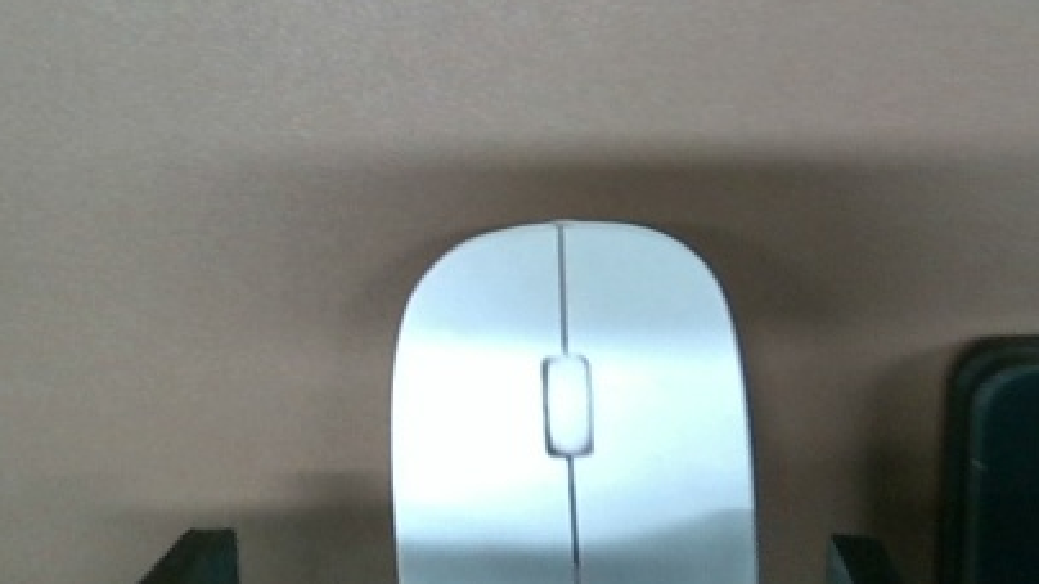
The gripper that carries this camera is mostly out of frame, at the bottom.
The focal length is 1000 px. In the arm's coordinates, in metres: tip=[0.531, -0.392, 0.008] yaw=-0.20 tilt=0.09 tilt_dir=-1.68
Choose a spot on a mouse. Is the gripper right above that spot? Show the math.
Mouse: at (574, 505)
Where the gripper would land: (534, 557)
Offset right in the picture ~ 0.007 m
Offset up in the picture ~ 0.015 m
Picture right, in the arm's axes = (cos(yaw), sin(yaw)) = (cos(-0.20), sin(-0.20)) = (0.980, -0.199)
Picture up, in the arm's axes = (-sin(yaw), cos(yaw)) = (0.199, 0.980)
Move = offset right * picture right + offset up * picture up = 0.007 * (0.980, -0.199) + 0.015 * (0.199, 0.980) = (0.010, 0.013) m
Target = tip + move = (0.531, -0.392) + (0.010, 0.013) = (0.541, -0.379) m
Distance to move = sqrt(0.010**2 + 0.013**2) = 0.016 m
Lined up (within 0.02 m)? 0.016 < 0.02, so yes
